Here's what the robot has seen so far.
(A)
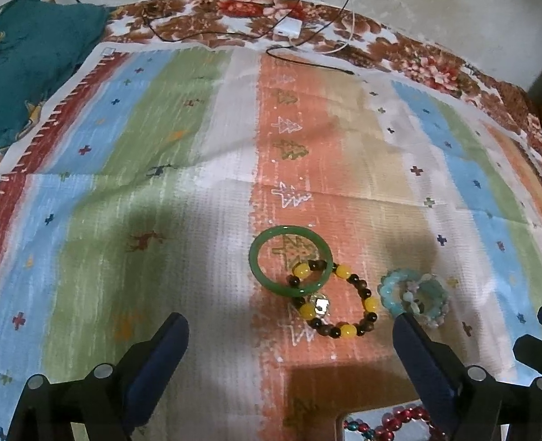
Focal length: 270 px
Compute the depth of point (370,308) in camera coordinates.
0.230 m
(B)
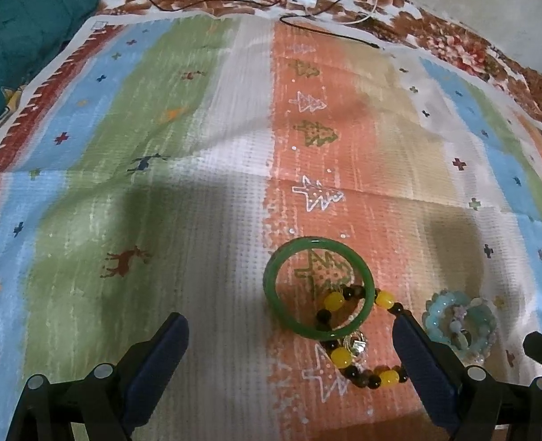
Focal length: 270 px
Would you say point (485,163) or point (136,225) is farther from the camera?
point (485,163)
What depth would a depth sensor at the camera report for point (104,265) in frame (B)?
0.166 m
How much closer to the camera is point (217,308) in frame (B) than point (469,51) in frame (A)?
0.563 m
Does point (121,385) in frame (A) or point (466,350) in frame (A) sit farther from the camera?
point (466,350) in frame (A)
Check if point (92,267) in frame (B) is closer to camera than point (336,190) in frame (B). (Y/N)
Y
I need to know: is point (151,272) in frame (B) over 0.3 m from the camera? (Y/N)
N
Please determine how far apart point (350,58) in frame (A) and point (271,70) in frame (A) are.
0.273 m
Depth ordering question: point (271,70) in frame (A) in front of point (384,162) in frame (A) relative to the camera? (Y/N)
N
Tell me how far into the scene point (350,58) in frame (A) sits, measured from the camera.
0.592 m
